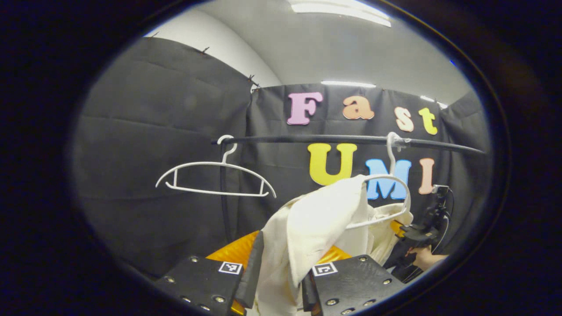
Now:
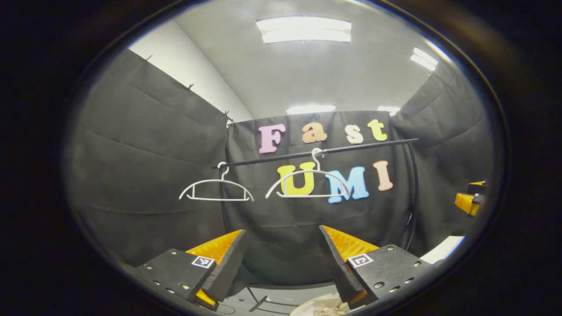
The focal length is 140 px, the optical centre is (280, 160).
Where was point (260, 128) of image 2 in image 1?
[291, 95]
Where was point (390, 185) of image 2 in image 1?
[430, 189]
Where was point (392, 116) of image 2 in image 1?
[443, 109]
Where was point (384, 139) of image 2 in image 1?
[434, 134]
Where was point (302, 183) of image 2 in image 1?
[337, 169]
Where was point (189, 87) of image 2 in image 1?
[204, 50]
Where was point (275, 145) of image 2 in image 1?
[308, 116]
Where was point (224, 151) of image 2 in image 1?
[244, 119]
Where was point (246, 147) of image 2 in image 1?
[272, 115]
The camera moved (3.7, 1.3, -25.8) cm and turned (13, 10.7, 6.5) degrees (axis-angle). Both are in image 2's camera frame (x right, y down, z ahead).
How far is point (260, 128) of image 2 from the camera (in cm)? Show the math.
Match in image 1: (291, 95)
Lens distortion: too large to triangulate
Estimated depth ≈ 148.6 cm
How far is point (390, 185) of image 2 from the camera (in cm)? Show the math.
Match in image 1: (430, 189)
Lens distortion: too large to triangulate
Estimated depth ≈ 92.4 cm
